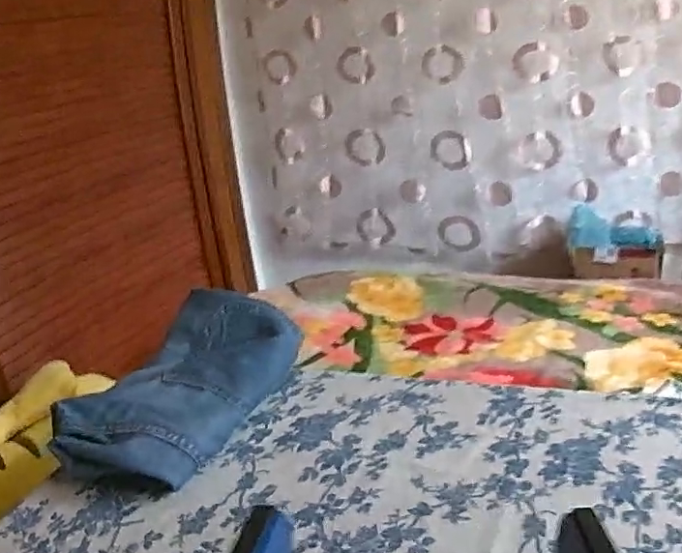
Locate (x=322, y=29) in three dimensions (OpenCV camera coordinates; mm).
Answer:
(-92, -938, 2169)

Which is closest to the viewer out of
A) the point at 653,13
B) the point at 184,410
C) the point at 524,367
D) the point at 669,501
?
the point at 669,501

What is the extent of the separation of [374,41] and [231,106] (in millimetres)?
673

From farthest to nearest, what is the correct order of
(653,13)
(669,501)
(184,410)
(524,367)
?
1. (653,13)
2. (524,367)
3. (184,410)
4. (669,501)

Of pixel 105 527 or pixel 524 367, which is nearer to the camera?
pixel 105 527

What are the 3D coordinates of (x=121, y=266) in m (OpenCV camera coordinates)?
(-0.441, -0.031, 1.167)

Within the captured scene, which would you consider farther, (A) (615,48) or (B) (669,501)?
(A) (615,48)

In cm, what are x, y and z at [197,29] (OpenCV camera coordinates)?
(-35.8, -60.7, 136.8)

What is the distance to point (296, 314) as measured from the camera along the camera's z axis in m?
1.438

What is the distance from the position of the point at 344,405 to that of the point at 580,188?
1.698 metres

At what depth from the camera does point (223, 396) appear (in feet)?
1.992

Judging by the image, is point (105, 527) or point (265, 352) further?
point (265, 352)

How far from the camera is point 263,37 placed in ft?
7.444

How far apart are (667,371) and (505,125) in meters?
1.240

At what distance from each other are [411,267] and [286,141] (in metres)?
0.713

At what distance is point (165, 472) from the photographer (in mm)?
515

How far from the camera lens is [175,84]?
4.294ft

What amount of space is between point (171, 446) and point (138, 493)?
57mm

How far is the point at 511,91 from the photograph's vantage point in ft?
6.568

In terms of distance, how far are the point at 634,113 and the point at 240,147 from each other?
1.540 m

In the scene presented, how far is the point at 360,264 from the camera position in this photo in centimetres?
247.7

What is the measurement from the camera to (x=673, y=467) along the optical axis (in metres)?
0.454

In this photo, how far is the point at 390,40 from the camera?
2091mm
